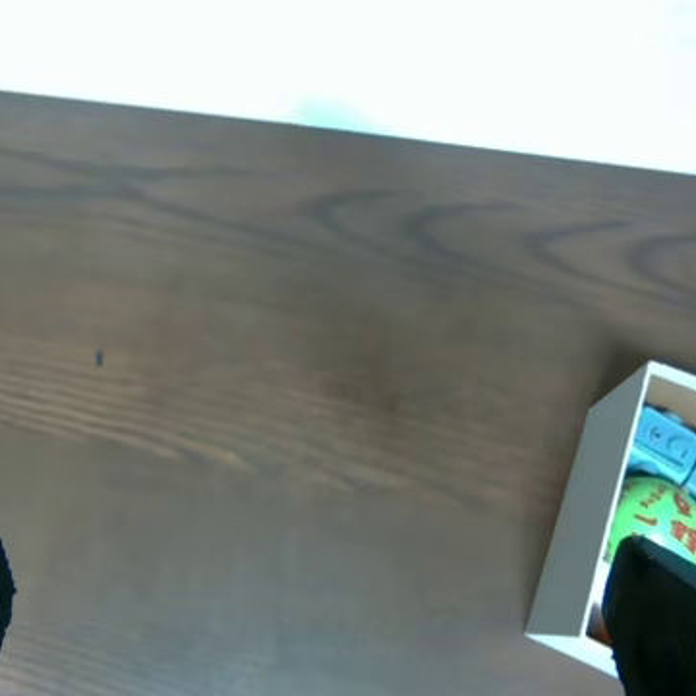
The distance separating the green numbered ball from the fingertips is 14.8 inches.
